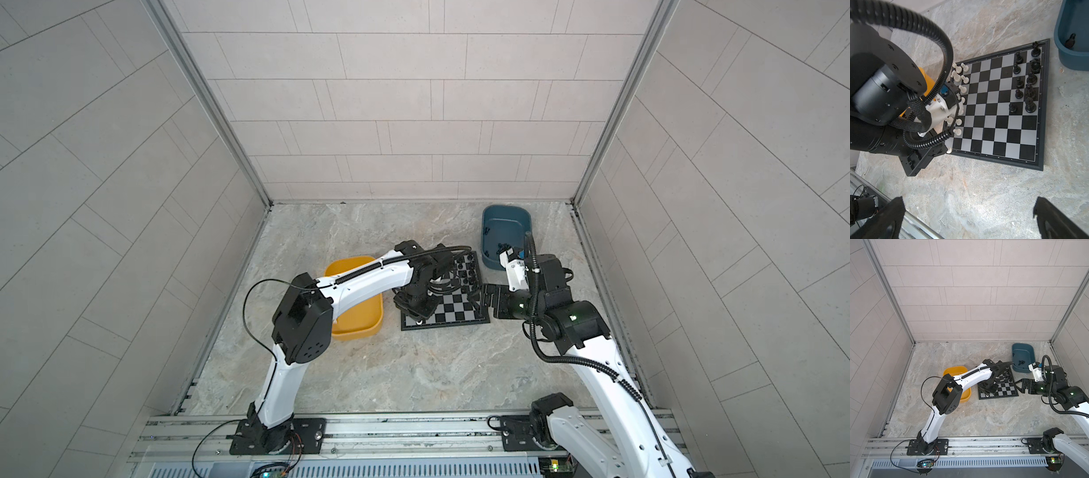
the flat black-and-grey checked chessboard near (995, 124) side relative to gripper (left/right) - right
forward gap from the fingertips along the tool axis to the flat black-and-grey checked chessboard near (995, 124) - 8.3 inches
